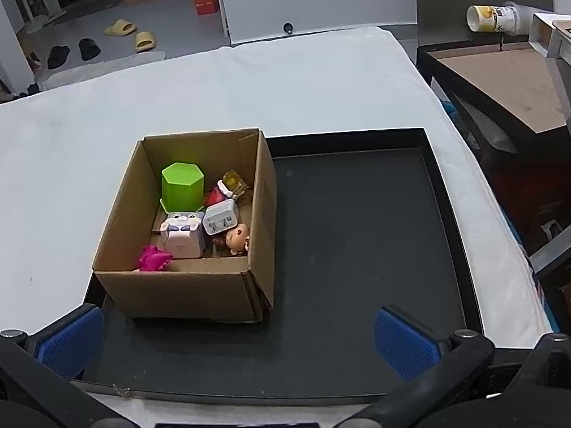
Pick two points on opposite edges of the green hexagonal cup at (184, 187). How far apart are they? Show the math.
Actual size ≈ 5.5 cm
Opposite edges: (160, 187), (204, 187)
Apparent size = 204 − 160 = 44 px
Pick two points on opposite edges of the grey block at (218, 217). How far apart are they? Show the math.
Actual size ≈ 4.3 cm
Opposite edges: (202, 225), (237, 210)
Apparent size = √((237 − 202)² + (225 − 210)²) = 38 px
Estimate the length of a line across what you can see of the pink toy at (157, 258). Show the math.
Actual size ≈ 3.9 cm
Opposite edges: (138, 258), (172, 258)
Apparent size = 172 − 138 = 34 px
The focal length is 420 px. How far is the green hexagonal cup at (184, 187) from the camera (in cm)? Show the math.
Distance from the camera = focal length × actual size / apparent size = 420 × 5.5 / 44 = 52.5 cm
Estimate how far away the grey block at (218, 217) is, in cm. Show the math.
Distance from the camera = focal length × actual size / apparent size = 420 × 4.3 / 38 = 47.5 cm
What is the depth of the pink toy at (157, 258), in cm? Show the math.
Distance from the camera = focal length × actual size / apparent size = 420 × 3.9 / 34 = 48.2 cm
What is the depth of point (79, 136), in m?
0.774
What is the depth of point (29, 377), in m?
0.068
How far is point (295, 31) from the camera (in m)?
1.829
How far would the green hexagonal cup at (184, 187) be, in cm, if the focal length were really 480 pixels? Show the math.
Distance from the camera = focal length × actual size / apparent size = 480 × 5.5 / 44 = 60.0 cm
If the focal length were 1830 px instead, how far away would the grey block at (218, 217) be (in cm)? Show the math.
Distance from the camera = focal length × actual size / apparent size = 1830 × 4.3 / 38 = 207.1 cm
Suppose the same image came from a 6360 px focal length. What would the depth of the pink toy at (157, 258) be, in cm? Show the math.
Distance from the camera = focal length × actual size / apparent size = 6360 × 3.9 / 34 = 729.5 cm
